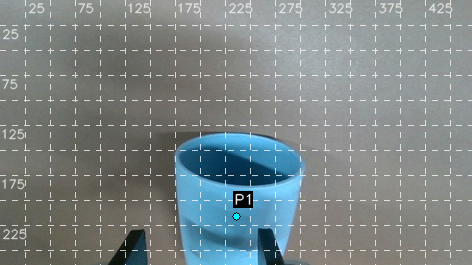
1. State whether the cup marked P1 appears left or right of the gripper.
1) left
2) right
2)
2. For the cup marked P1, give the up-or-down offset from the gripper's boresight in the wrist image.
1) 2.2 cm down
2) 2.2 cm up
2)
